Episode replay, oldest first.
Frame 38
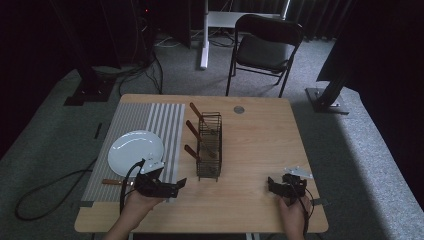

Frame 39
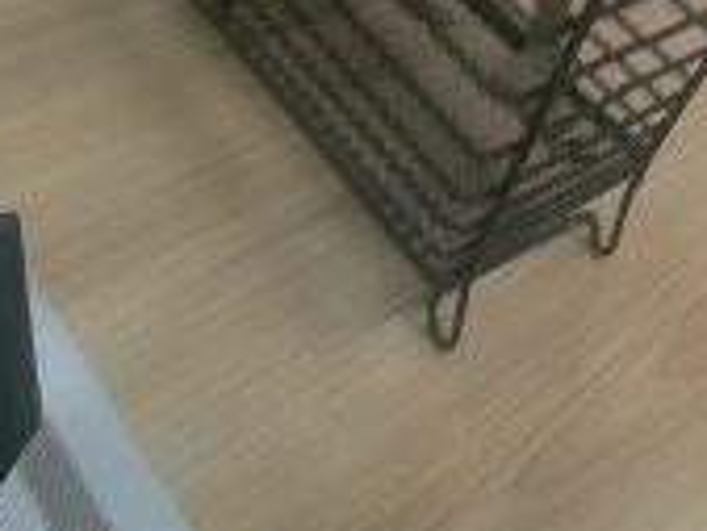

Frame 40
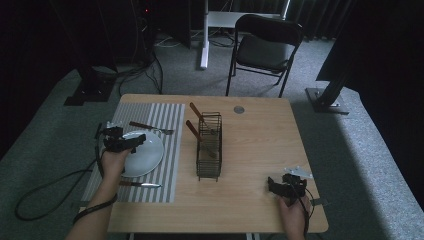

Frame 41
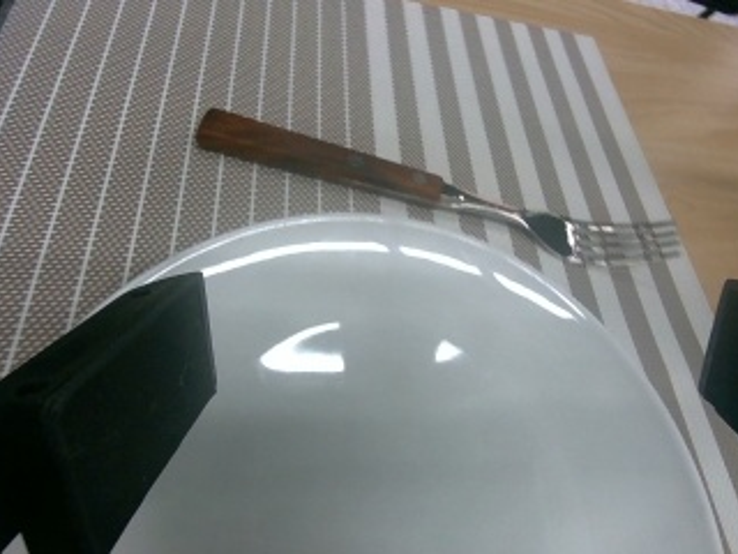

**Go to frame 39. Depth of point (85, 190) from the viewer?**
~0.261 metres

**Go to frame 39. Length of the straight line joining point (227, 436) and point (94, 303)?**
~0.052 metres

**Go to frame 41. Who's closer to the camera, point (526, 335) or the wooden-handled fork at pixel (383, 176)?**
Point (526, 335)

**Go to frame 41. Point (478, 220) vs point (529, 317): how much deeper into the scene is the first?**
~0.036 metres

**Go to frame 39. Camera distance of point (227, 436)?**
~0.228 metres

